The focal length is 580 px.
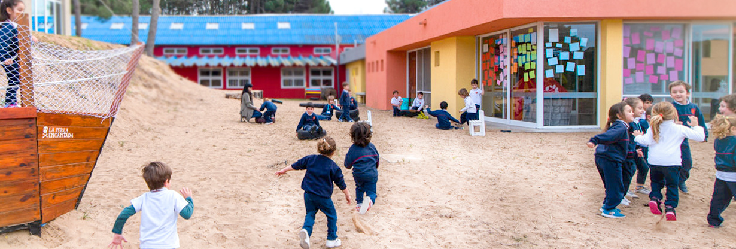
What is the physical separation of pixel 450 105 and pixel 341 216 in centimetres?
830

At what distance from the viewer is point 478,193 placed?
7041mm

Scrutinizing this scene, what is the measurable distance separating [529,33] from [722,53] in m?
3.75

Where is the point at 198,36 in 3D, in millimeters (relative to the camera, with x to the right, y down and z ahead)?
(-8951, -4656, 30799)

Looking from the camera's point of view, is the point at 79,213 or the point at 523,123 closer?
the point at 79,213

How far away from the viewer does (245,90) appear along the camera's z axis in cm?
1252

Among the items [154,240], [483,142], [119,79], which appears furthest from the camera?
[119,79]

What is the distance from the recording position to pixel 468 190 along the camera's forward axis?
281 inches

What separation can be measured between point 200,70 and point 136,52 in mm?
15599

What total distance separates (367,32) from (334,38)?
73.9 inches

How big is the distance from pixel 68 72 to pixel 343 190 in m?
8.47

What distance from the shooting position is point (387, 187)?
720cm

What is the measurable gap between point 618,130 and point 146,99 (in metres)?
11.5

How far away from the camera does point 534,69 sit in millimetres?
11266

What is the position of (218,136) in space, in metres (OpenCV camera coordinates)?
(-2.68, 0.22, 10.46)

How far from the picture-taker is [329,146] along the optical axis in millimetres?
5031

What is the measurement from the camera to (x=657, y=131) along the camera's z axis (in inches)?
224

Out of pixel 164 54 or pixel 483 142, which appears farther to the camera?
pixel 164 54

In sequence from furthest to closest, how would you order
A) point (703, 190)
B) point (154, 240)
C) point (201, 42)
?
point (201, 42)
point (703, 190)
point (154, 240)

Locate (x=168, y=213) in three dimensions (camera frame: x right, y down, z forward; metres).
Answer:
(-1.34, 0.60, 3.93)

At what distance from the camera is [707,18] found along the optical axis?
11.1m

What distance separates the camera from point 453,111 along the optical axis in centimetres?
1388

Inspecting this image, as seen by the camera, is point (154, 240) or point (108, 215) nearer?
point (154, 240)
